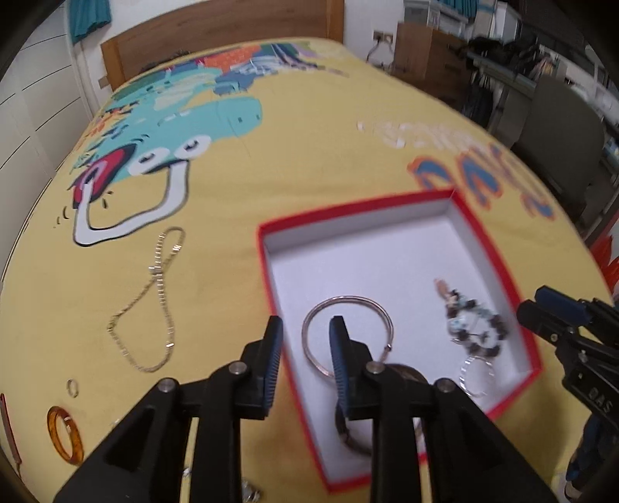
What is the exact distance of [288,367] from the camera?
0.468ft

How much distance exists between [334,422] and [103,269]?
293 mm

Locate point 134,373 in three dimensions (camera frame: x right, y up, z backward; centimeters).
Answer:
(-15.4, -10.1, -15.4)

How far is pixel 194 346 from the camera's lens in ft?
0.559

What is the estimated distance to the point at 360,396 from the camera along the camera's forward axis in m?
0.069

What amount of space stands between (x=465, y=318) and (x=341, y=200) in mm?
173

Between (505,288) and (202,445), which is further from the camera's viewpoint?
(505,288)

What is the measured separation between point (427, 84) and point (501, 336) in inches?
67.25

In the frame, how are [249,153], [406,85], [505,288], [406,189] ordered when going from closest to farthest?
[505,288] → [406,189] → [249,153] → [406,85]

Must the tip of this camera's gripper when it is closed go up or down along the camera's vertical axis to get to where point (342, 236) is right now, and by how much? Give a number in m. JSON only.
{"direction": "up", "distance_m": 0.057}

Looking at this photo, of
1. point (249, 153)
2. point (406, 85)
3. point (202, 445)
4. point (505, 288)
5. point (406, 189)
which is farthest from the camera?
point (406, 85)

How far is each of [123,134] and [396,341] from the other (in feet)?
2.431

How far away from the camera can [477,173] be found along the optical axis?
0.293m

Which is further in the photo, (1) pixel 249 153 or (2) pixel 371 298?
(1) pixel 249 153

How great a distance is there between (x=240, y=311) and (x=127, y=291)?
0.133 m

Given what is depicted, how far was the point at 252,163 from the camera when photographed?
0.945 feet

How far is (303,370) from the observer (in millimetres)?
162

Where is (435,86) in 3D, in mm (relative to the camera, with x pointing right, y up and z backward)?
(890, 1199, -1122)

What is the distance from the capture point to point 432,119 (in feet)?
1.383

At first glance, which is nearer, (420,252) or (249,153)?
(420,252)

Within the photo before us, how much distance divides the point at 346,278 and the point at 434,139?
0.345 metres

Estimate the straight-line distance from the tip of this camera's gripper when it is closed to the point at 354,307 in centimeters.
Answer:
6.9

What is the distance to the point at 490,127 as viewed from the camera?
1.158m

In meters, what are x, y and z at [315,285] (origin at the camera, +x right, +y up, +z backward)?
(0.008, -0.021, -0.198)

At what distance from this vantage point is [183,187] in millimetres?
268

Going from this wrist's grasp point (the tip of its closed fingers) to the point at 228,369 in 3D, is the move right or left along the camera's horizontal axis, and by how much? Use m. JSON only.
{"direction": "left", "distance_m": 0.028}

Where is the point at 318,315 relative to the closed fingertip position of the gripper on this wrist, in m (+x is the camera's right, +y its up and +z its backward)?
(0.010, -0.008, -0.055)
